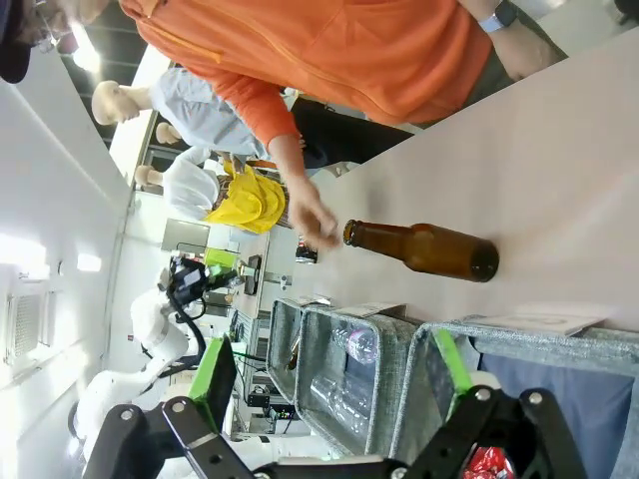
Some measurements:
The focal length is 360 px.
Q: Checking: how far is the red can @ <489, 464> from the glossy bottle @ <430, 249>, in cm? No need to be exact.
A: As the crow flies, the red can @ <489, 464> to the glossy bottle @ <430, 249> is 24 cm.
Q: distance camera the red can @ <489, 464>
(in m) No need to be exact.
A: Looking through the camera, the red can @ <489, 464> is about 0.29 m away.
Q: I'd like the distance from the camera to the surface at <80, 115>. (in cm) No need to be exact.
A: From the viewpoint of this photo, the surface at <80, 115> is 261 cm away.
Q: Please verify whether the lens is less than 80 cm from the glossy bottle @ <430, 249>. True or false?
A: true
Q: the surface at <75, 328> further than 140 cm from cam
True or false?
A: true
